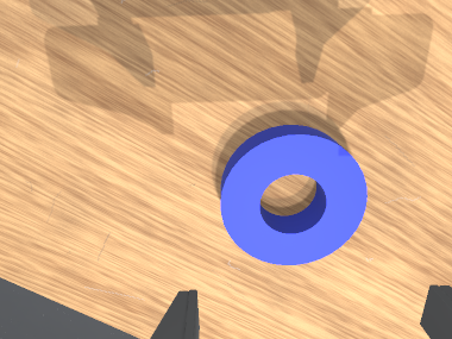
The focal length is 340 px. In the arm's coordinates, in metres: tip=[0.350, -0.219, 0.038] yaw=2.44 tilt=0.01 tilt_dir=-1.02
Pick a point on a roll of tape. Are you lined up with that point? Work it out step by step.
Roll of tape: pixel (306, 225)
Going straight down, the gripper lands at: (268, 181)
Gap right in the image ~ 0.018 m
Gap up in the image ~ -0.018 m
Image right, in the arm's axes = (cos(yaw), sin(yaw)) = (cos(2.44), sin(2.44)) = (-0.764, 0.645)
Image up, in the arm's axes = (-sin(yaw), cos(yaw)) = (-0.645, -0.764)
Move = gap right * image right + gap up * image up = 0.018 * (-0.764, 0.645) + (-0.018) * (-0.645, -0.764) = (-0.002, 0.025) m
New position = tip + move = (0.350, -0.219) + (-0.002, 0.025) = (0.348, -0.194) m
Length of the move = sqrt((-0.002)**2 + 0.025**2) = 0.025 m
Lined up (within 0.02 m)? 0.025 >= 0.02, so no
